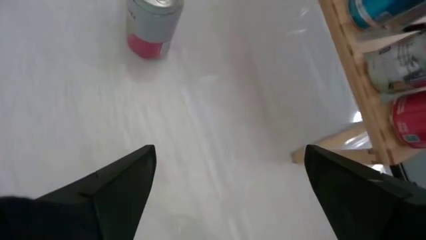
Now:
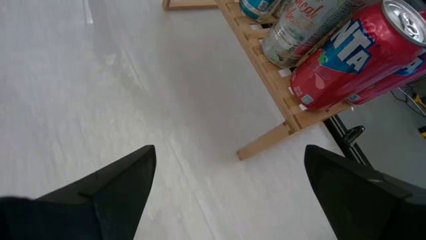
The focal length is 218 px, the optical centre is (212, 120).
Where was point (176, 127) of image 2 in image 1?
[238, 123]
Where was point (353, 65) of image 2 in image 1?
out of view
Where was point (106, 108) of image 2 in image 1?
[172, 97]
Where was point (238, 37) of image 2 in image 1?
[339, 48]
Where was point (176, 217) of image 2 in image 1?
[233, 215]
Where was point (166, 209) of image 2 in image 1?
[225, 207]
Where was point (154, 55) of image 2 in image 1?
[219, 37]
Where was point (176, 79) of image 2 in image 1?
[239, 69]
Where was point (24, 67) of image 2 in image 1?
[89, 43]
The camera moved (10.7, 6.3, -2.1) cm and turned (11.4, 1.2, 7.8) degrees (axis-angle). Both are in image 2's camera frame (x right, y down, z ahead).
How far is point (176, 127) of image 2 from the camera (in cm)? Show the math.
In image 1: (238, 123)
Lens distortion: small
Without the rotation = (238, 123) rotated by (-11.4, -1.2, -7.8) degrees = (237, 164)
Disparity in x = 237 - 176 = 61 px
Pixels from centre = 237 - 212 = 25 px
Depth = (focal length * move right - pixels from centre * move ahead) / disparity = (218 * 10.7 - 25 * (-2.1)) / 61 = (2332.6 - (-52.5)) / 61 = 2385.1 / 61 = 39.1 cm
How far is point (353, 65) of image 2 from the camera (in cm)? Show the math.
In image 1: out of view, so can't triangulate
Estimated depth ~ 20.3 cm
